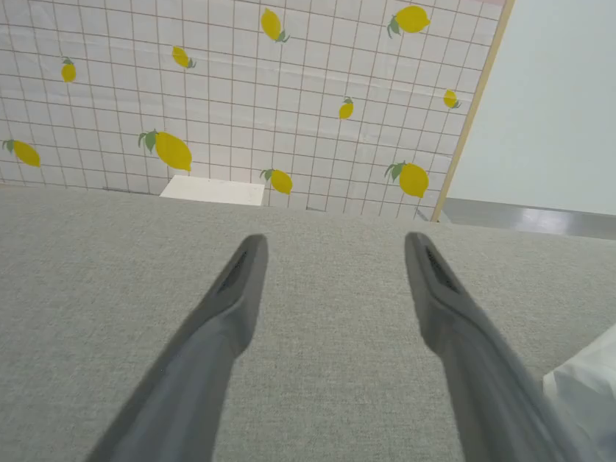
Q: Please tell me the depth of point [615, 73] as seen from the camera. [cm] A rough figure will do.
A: 93 centimetres
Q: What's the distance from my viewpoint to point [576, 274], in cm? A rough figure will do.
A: 35 centimetres
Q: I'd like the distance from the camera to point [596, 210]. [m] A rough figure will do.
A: 1.18 metres
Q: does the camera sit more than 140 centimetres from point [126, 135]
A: No
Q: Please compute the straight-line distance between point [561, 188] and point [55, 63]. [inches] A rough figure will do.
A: 56 inches
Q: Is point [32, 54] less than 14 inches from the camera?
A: No
